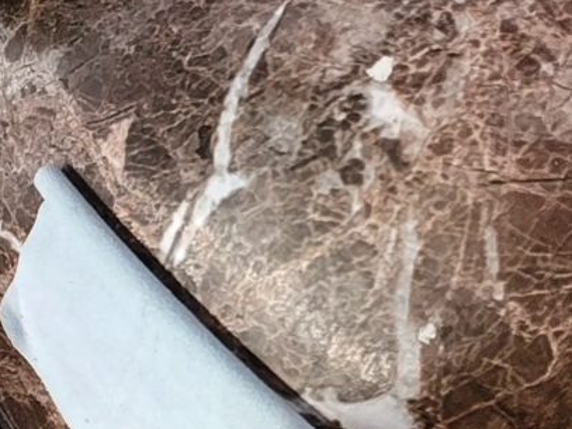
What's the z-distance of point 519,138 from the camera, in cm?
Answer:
8.4 centimetres.
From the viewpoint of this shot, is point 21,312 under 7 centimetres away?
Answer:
No.
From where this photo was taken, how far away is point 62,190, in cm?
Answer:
13.7 centimetres.
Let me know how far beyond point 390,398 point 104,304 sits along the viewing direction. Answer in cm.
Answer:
3.8 centimetres.
